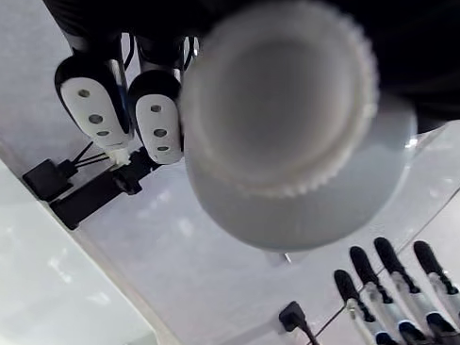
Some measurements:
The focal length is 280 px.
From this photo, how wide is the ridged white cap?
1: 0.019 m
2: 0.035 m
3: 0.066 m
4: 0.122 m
2: 0.035 m
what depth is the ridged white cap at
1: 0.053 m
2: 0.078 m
1: 0.053 m
